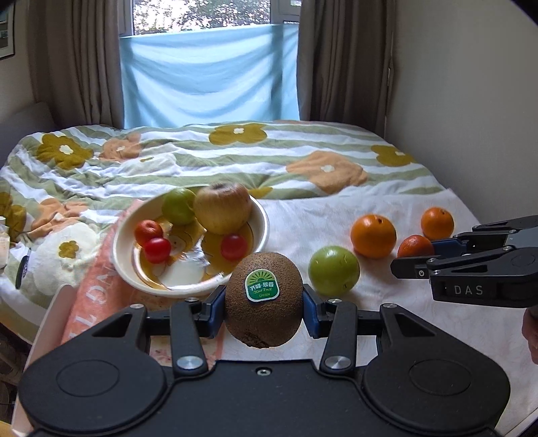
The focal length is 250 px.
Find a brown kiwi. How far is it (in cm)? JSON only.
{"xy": [266, 323], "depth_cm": 11.7}
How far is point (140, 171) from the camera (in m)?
0.867
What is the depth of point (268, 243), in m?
0.319
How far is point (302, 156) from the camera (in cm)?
93.1
